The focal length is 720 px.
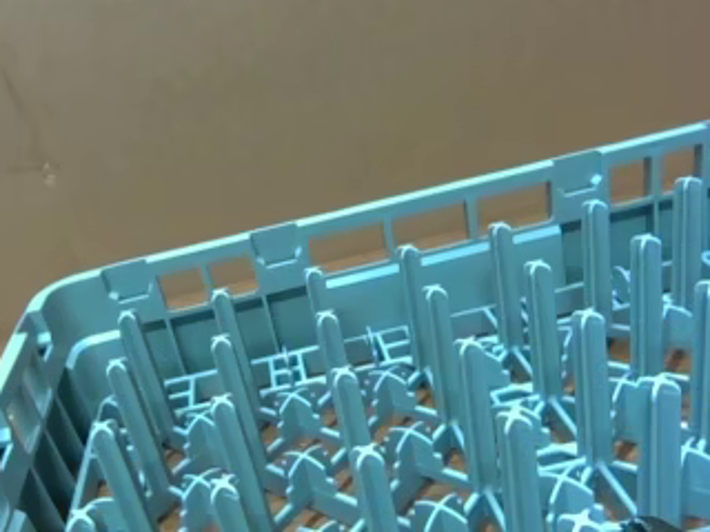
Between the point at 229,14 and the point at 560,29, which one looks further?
the point at 560,29

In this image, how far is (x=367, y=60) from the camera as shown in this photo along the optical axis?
0.568 metres

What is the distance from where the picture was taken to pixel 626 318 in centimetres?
44.8

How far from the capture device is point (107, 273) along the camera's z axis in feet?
1.397

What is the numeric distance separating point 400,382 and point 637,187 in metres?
0.194

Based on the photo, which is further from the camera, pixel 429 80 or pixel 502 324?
pixel 429 80

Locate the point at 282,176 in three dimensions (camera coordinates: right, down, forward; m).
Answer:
(-0.061, -0.073, 0.592)

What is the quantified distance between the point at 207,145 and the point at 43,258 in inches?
6.79

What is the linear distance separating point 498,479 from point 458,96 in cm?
35.2

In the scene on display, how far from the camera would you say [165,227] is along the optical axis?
593 millimetres

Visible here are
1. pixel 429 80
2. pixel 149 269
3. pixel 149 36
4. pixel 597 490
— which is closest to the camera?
pixel 597 490

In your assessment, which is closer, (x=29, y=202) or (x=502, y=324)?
(x=502, y=324)

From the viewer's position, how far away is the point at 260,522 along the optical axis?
1.052 feet

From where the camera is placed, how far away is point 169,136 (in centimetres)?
56.5

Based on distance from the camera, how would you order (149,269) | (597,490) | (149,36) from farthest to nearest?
(149,36) > (149,269) > (597,490)

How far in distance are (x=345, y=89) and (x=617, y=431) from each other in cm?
33.2

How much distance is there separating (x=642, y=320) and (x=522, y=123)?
0.869ft

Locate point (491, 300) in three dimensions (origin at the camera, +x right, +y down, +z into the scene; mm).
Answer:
(84, 22, 469)

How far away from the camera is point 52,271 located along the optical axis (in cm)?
59.2

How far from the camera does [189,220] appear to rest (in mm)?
595

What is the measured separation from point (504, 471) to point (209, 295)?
0.769ft

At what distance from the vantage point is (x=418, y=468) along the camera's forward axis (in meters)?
0.354

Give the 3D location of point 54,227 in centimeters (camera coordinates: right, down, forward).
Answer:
(-25.2, -3.3, 57.8)
